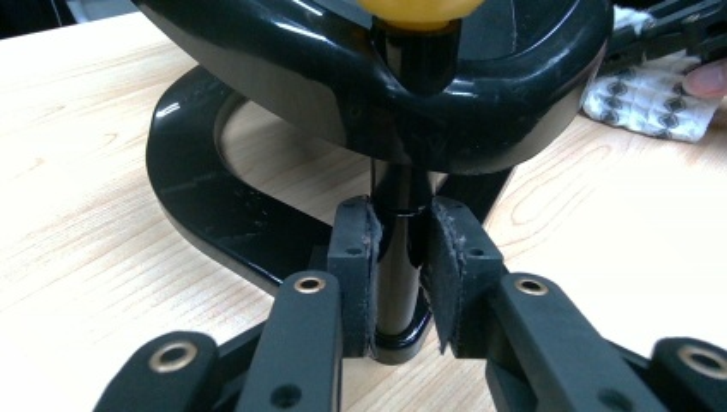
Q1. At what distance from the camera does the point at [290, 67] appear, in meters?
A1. 0.071 m

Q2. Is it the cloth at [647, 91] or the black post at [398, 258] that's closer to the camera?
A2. the black post

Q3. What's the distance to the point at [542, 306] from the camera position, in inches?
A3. 2.6 in

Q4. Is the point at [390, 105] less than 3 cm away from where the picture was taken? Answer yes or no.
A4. no

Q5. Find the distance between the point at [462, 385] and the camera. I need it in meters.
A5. 0.138 m

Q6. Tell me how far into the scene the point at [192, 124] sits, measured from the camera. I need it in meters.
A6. 0.220 m

